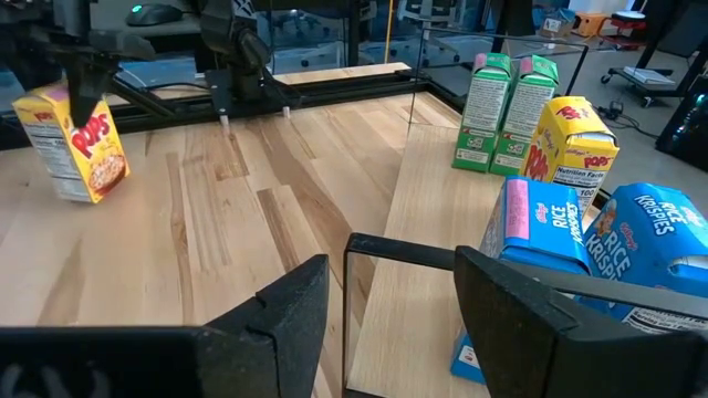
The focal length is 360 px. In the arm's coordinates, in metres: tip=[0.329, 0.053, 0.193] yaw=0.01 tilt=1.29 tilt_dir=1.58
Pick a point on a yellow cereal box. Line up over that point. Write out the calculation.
Yellow cereal box: at (82, 154)
Going straight down, the gripper lands: below the image
Offset right in the image: about -0.327 m
Offset up in the image: about 0.279 m
Image right, in the arm's axes = (cos(yaw), sin(yaw)) = (cos(0.01), sin(0.01)) = (1.000, 0.010)
Image up, in the arm's axes = (-sin(yaw), cos(yaw)) = (-0.010, 1.000)
Move = offset right * image right + offset up * image up = -0.327 * (1.000, 0.010) + 0.279 * (-0.010, 1.000) = (-0.330, 0.276) m
Target = tip + move = (0.329, 0.053) + (-0.330, 0.276) = (-0.001, 0.329) m
Length of the move = sqrt((-0.330)^2 + 0.276^2) = 0.430 m
Lined up before moving (within 0.02 m)? 0.430 >= 0.02, so no
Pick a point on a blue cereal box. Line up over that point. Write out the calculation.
Blue cereal box: at (647, 231)
Going straight down, the gripper lands: below the image
Offset right in the image: about 0.141 m
Offset up in the image: about 0.064 m
Image right, in the arm's axes = (cos(yaw), sin(yaw)) = (cos(0.01), sin(0.01)) = (1.000, 0.010)
Image up, in the arm's axes = (-sin(yaw), cos(yaw)) = (-0.010, 1.000)
Move = offset right * image right + offset up * image up = 0.141 * (1.000, 0.010) + 0.064 * (-0.010, 1.000) = (0.140, 0.065) m
Target = tip + move = (0.329, 0.053) + (0.140, 0.065) = (0.469, 0.118) m
Length of the move = sqrt(0.140^2 + 0.065^2) = 0.154 m
Lined up before moving (within 0.02 m)? 0.154 >= 0.02, so no
